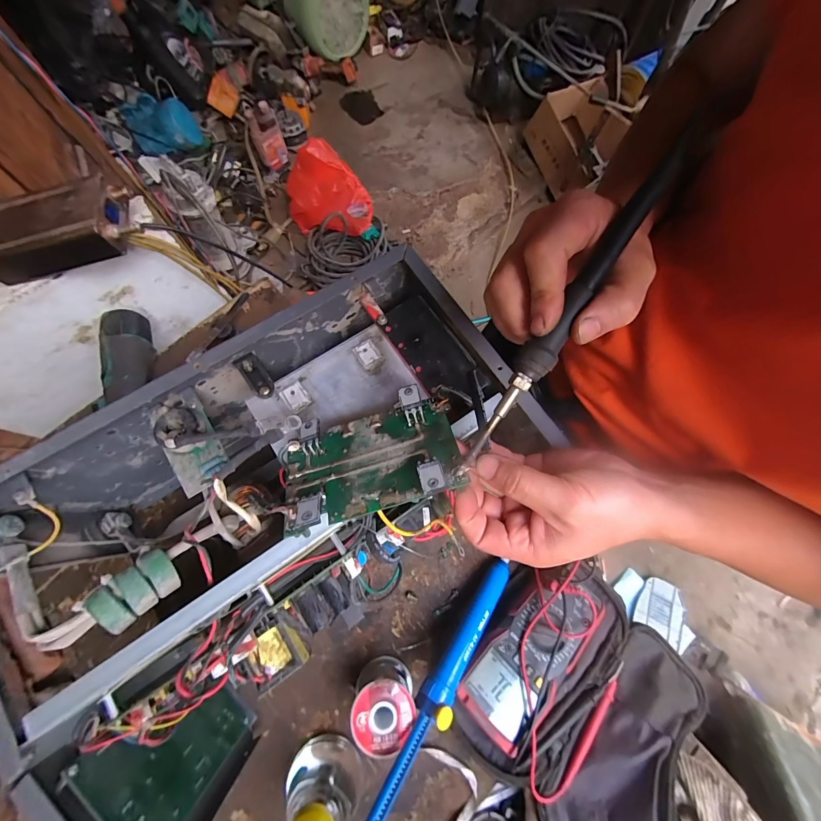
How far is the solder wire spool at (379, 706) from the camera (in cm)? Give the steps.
Edge pixels: (394, 656), (372, 758)
Actual size ≈ 11.2 cm
Apparent size = √((394 - 372)² + (758 - 656)²) = 104 px
Focal length ≈ 350 px
Distance = focal length · actual size / apparent size = 350 · 11.2 / 104 = 37.7 cm
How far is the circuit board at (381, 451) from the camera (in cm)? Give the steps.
Edge pixels: (285, 499), (455, 437)
Actual size ≈ 12.9 cm
Apparent size = √((455 - 285)² + (499 - 437)²) = 181 px
Distance = focal length · actual size / apparent size = 350 · 12.9 / 181 = 24.9 cm
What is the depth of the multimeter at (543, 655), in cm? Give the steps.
Edge pixels: (593, 570), (480, 731)
Actual size ≈ 21.7 cm
Apparent size = √((593 - 480)² + (731 - 570)²) = 197 px
Distance = focal length · actual size / apparent size = 350 · 21.7 / 197 = 38.6 cm
